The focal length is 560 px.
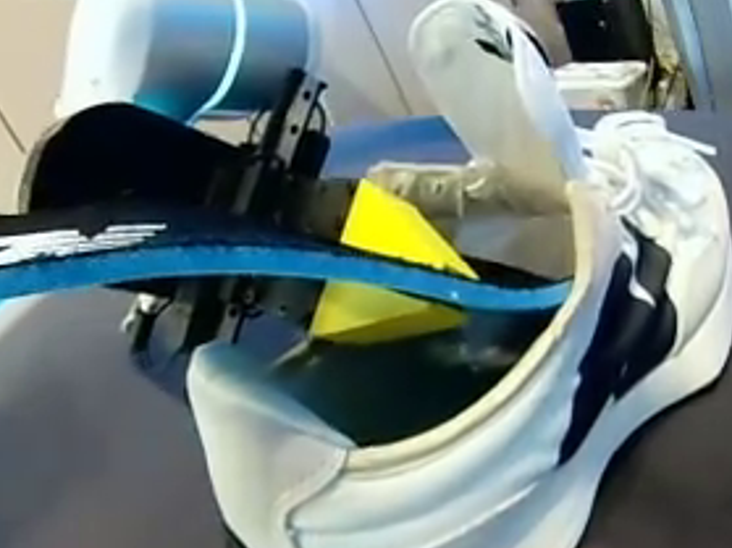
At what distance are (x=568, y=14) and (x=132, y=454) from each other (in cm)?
263.1

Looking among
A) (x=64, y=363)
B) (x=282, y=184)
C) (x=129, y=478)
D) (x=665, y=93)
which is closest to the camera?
(x=282, y=184)

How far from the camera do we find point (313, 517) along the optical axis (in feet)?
0.410

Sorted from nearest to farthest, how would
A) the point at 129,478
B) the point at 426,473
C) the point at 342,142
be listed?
1. the point at 426,473
2. the point at 129,478
3. the point at 342,142

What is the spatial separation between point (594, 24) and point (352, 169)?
223.7cm

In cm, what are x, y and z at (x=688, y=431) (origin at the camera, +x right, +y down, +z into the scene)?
(12.8, 5.8, 18.6)

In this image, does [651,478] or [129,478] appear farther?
[129,478]

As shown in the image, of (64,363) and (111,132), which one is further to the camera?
(64,363)

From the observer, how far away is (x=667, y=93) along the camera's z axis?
224.1 cm

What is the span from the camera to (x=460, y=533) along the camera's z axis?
13.7 centimetres

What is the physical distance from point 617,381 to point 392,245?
3.48 inches

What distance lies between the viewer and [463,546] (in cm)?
14.0

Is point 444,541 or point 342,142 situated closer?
point 444,541

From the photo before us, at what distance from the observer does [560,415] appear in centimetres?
14.9

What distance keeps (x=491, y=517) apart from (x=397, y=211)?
9.1cm

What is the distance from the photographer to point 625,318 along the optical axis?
169 millimetres

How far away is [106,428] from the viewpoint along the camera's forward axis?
38.5 cm

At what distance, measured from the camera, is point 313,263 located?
10.6 centimetres

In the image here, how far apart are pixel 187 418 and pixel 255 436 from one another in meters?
0.248

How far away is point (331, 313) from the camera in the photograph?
166 mm

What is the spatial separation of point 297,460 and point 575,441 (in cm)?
8.9

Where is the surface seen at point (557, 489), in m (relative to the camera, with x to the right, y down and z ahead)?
(0.061, 0.067, 0.159)

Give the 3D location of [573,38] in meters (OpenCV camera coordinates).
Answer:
(0.970, -1.160, 2.363)
